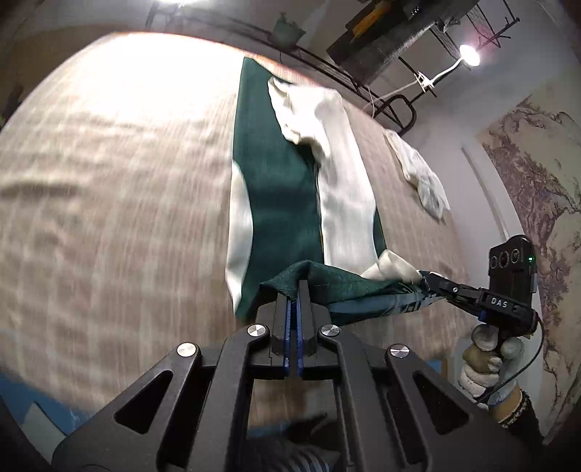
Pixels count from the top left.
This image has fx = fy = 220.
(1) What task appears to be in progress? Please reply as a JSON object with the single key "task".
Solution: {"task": "folding or arranging a garment on a bed"}
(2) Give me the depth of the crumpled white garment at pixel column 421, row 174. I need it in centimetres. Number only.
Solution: 49.3
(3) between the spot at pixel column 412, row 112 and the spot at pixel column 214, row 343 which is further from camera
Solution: spot at pixel column 412, row 112
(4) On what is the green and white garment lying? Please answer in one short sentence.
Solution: The green and white garment is lying on a beige patterned bed cover.
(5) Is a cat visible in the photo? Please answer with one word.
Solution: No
